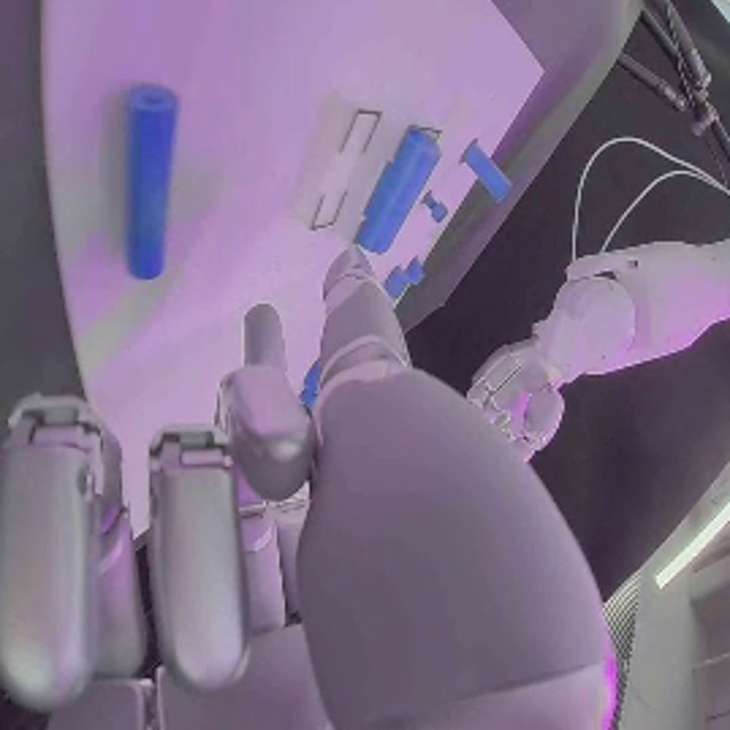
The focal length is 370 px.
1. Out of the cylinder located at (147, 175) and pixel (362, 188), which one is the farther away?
Pixel (362, 188)
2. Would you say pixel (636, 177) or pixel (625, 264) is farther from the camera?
Pixel (636, 177)
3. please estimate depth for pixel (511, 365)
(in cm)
Approximately 39.6 centimeters
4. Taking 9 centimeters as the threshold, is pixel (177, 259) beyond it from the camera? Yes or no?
Yes
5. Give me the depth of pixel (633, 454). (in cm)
Approximately 90.6 centimeters
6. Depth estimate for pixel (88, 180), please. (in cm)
Approximately 8.2 centimeters
